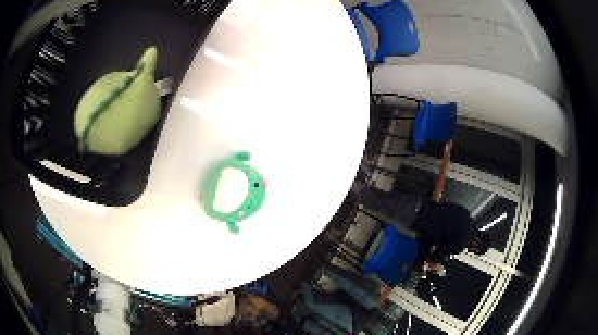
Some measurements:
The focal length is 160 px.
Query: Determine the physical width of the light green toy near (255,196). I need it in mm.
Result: about 115 millimeters
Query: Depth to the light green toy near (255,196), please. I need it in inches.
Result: about 11.9 inches
